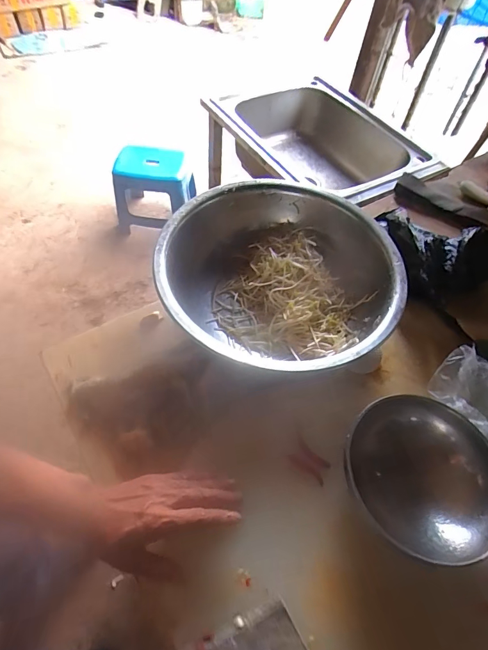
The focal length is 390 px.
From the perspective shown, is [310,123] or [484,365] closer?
[484,365]

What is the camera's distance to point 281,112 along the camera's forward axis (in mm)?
1440

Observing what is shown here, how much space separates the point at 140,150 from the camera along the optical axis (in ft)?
5.445

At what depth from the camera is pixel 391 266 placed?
1.908ft

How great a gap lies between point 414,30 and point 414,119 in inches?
10.76

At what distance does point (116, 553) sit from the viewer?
1.259ft

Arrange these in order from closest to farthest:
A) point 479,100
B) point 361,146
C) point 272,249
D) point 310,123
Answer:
point 272,249
point 479,100
point 361,146
point 310,123

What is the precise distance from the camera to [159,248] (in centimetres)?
56.4

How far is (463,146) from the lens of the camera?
45.41 inches

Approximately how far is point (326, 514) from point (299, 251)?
403mm

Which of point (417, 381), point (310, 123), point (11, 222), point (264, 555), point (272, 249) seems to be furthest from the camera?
point (11, 222)

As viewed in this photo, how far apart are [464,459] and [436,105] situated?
50.00 inches

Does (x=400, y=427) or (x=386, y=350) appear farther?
(x=386, y=350)

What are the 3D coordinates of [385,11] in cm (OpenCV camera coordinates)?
(43.1, -95.6, 118.5)

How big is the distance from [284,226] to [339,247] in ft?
0.346

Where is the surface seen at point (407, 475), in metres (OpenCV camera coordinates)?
(0.174, 0.161, 0.414)

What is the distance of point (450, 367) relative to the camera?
0.534 meters

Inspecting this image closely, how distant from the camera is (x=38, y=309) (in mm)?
1659

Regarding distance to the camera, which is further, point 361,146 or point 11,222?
point 11,222

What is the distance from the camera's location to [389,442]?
432mm

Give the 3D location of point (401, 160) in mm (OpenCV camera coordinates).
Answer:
(511, -534, 1263)

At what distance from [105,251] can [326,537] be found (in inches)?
65.82

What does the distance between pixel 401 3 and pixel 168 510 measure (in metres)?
1.334
